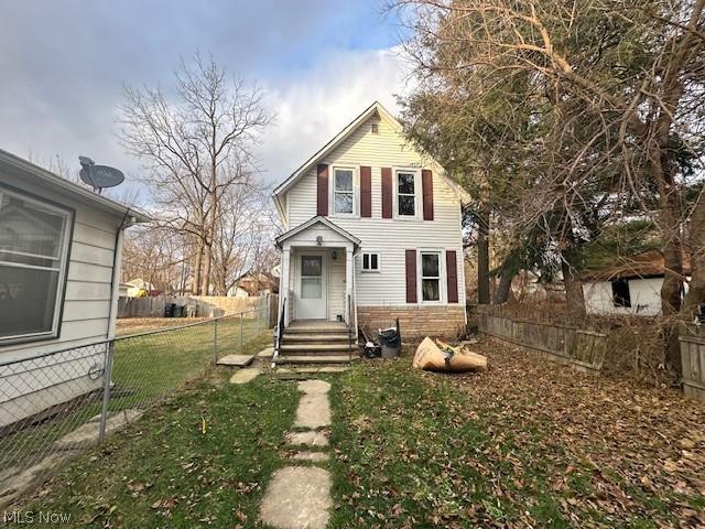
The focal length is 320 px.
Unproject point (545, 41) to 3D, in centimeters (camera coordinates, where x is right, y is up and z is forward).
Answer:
(323, 373, 529)

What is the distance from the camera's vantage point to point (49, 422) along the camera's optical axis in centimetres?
380

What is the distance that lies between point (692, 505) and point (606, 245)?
7.58m

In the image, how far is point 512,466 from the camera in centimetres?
298

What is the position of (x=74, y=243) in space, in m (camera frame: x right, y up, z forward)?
(-3.81, 0.29, 4.32)

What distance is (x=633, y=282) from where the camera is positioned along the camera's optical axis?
53.5ft

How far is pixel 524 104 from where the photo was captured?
269 inches

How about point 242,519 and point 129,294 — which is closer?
point 242,519

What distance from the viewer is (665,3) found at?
474 cm

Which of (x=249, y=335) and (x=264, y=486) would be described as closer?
(x=264, y=486)

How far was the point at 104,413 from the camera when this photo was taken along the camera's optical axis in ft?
10.6

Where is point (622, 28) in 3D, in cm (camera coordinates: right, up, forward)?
(475, 415, 555)

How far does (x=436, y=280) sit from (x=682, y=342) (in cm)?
622

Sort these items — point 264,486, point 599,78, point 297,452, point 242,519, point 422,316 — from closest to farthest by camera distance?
point 242,519, point 264,486, point 297,452, point 599,78, point 422,316

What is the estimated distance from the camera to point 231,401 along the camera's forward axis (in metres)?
4.71

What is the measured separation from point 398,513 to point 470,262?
15.2 m

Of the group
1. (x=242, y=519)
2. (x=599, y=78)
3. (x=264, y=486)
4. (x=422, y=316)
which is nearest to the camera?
(x=242, y=519)

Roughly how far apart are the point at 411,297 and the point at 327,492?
796cm

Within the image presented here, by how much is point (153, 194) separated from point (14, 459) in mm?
23053

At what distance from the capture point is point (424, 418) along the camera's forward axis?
13.6ft

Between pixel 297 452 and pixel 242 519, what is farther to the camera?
pixel 297 452

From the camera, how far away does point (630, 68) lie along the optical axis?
18.9 ft

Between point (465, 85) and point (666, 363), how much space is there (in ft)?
20.6
